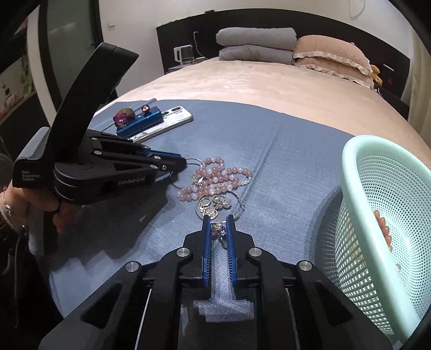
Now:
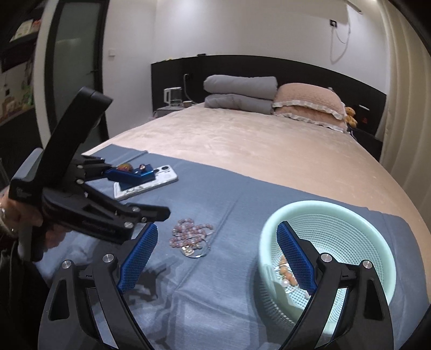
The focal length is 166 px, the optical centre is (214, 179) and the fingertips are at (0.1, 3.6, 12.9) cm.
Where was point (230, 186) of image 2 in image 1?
[263, 122]
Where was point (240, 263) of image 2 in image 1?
[292, 230]
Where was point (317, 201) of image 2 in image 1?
[385, 140]
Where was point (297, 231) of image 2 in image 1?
[366, 180]
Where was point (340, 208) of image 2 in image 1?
[407, 153]
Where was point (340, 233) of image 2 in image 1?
[409, 192]
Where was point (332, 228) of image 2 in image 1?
[401, 182]
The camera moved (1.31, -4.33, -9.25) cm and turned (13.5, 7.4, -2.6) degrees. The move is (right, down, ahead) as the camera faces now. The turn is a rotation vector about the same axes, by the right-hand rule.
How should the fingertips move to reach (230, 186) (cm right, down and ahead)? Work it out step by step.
In image 1: (263, 122)
Lens distortion: too large to triangulate
Depth: about 37.0 cm
Right of the camera = (x - centre x) * depth / focal length = (230 - 214) * 37.0 / 166 = 3.6 cm
Down from the camera = (y - centre y) * depth / focal length = (186 - 179) * 37.0 / 166 = 1.6 cm
Offset = (right, down, depth) - fingertips = (3.6, 1.6, 37.0) - (0.1, 3.6, 12.9) = (3.5, -2.0, 24.1) cm
Between the fingers? no
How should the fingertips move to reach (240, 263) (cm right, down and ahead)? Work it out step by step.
In image 1: (292, 230)
Lens distortion: too large to triangulate
Depth: about 21.3 cm
Right of the camera: about 3.7 cm
Down from the camera: about 12.0 cm
Offset = (right, down, depth) - fingertips = (3.7, 12.0, 21.3) - (0.1, 3.6, 12.9) = (3.6, 8.4, 8.4) cm
Between the fingers? no
